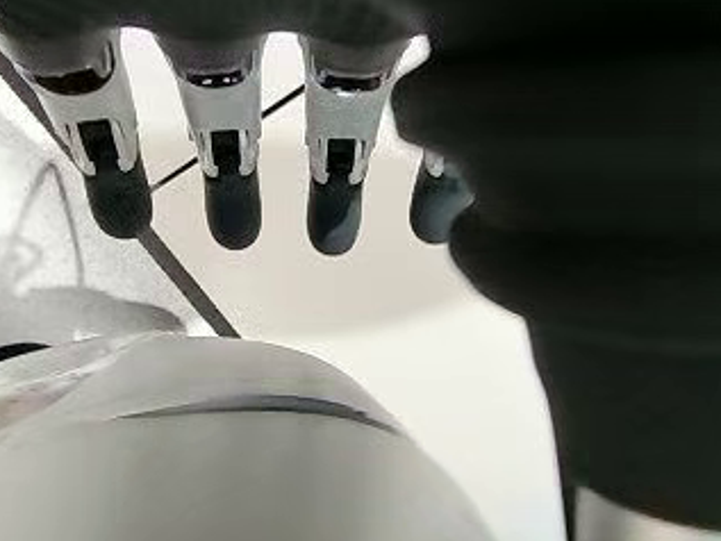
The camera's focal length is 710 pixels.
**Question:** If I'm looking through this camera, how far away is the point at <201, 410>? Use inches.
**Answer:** 5.6 inches

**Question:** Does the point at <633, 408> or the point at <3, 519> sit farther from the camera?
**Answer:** The point at <3, 519>

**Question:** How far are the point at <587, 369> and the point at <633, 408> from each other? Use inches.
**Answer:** 0.2 inches

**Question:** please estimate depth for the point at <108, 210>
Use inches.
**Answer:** 6.6 inches

